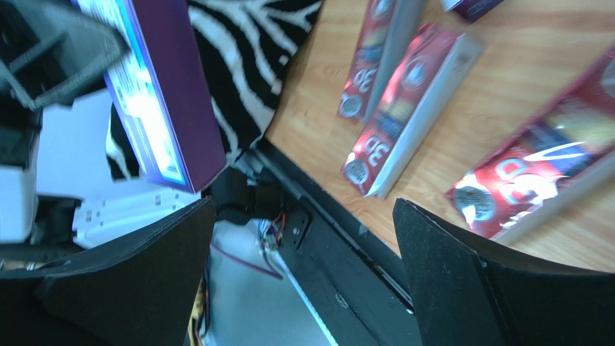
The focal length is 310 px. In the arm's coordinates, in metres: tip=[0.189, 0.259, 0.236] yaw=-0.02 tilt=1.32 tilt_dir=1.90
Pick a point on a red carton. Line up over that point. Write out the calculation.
Red carton: at (551, 162)
Where the gripper would land: (480, 225)
Gap right in the image ≈ 0.055 m
Gap up in the image ≈ 0.040 m
Image right, in the arm's axes = (cos(yaw), sin(yaw)) = (cos(-0.02), sin(-0.02)) = (1.000, -0.020)
Image up, in the arm's axes = (-sin(yaw), cos(yaw)) = (0.020, 1.000)
Move = gap right · image right + gap up · image up = 0.055 · (1.000, -0.020) + 0.040 · (0.020, 1.000) = (0.056, 0.039) m
Goal = tip + move = (0.189, 0.259) + (0.056, 0.039) = (0.245, 0.298) m
Distance to move = √(0.056² + 0.039²) = 0.068 m
Lined up already (within 0.02 m)? 0.068 ≥ 0.02, so no
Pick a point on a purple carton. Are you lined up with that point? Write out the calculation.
Purple carton: at (156, 85)
Where the gripper would land: (480, 225)
Gap right in the image ≈ -0.044 m
Gap up in the image ≈ 0.065 m
Image right, in the arm's axes = (cos(yaw), sin(yaw)) = (cos(-0.02), sin(-0.02)) = (1.000, -0.020)
Image up, in the arm's axes = (-sin(yaw), cos(yaw)) = (0.020, 1.000)
Move = gap right · image right + gap up · image up = -0.044 · (1.000, -0.020) + 0.065 · (0.020, 1.000) = (-0.043, 0.066) m
Goal = tip + move = (0.189, 0.259) + (-0.043, 0.066) = (0.146, 0.325) m
Distance to move = √((-0.043)² + 0.066²) = 0.079 m
Lined up (within 0.02 m)? 0.079 ≥ 0.02, so no
